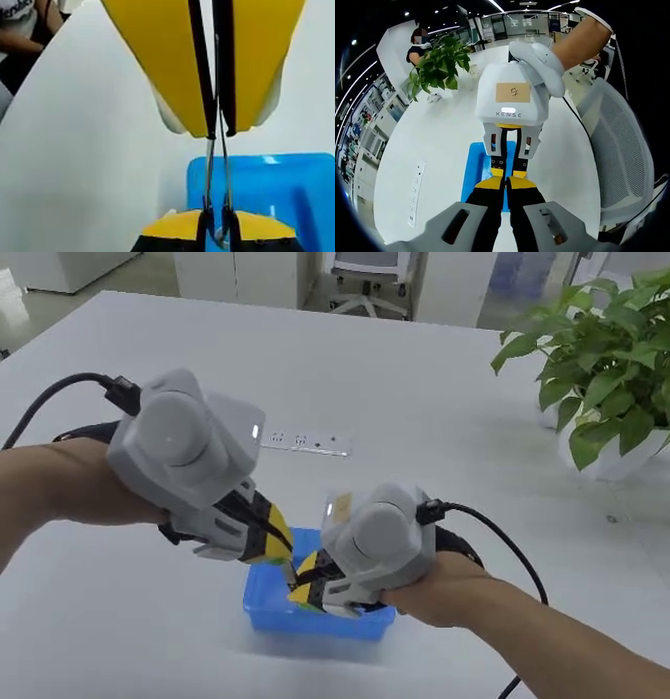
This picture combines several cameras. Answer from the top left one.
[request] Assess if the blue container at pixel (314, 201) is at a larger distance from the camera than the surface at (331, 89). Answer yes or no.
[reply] no
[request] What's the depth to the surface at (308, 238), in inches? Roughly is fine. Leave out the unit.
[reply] 7
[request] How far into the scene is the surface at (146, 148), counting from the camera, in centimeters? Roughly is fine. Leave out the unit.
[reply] 25
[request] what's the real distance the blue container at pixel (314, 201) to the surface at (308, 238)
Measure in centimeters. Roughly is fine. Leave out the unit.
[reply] 3
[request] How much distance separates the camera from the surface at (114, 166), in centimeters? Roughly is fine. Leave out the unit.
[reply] 23
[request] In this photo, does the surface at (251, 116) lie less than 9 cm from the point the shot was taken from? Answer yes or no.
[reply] yes
